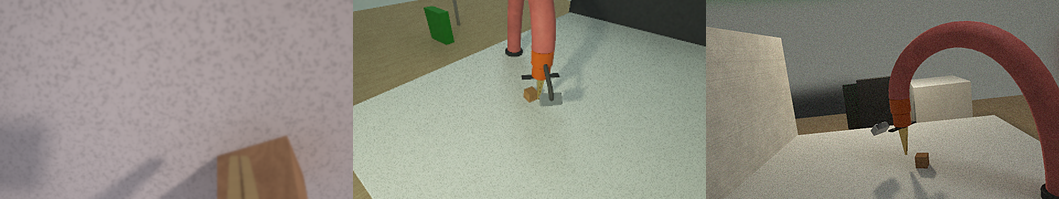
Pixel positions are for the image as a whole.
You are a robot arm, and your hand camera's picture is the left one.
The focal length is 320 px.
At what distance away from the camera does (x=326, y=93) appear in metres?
0.13

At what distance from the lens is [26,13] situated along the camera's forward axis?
11.8cm

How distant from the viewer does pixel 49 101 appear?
149 millimetres

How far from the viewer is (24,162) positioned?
18.7 cm

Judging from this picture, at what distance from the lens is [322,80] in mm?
127

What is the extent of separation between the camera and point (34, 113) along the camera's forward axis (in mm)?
156

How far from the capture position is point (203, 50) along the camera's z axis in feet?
0.41

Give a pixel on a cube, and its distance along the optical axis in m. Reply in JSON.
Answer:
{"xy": [272, 189], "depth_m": 0.134}

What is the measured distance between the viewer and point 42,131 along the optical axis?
6.49 inches
